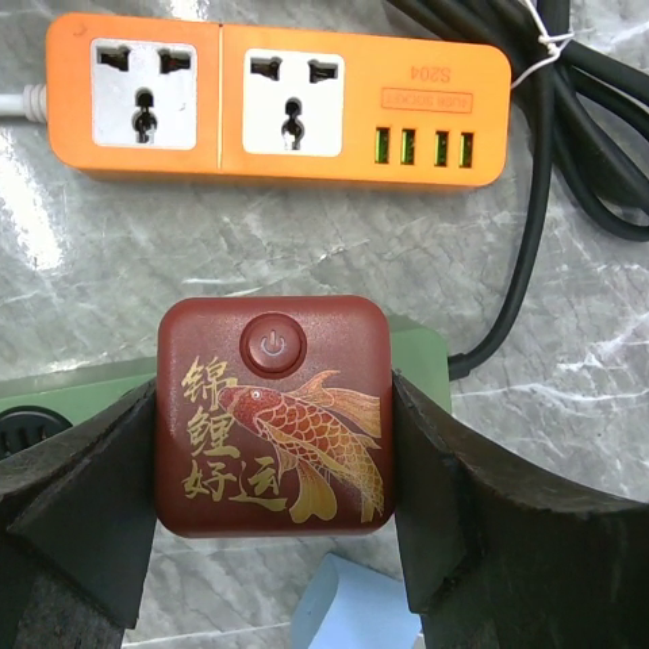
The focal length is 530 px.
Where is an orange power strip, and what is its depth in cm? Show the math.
Position in the image: (150, 95)
Edge pixels: (47, 92), (507, 124)
Apparent size = √((507 − 47)² + (124 − 92)²) = 461 px
True size ≈ 15.9 cm
Distance = focal length × true size ÷ apparent size = 530 × 15.9 ÷ 461 = 18.3 cm
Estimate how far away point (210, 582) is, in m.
0.235
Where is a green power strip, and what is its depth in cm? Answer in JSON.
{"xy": [81, 392], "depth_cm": 18.8}
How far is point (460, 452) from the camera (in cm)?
9.0
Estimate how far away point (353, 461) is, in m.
0.122
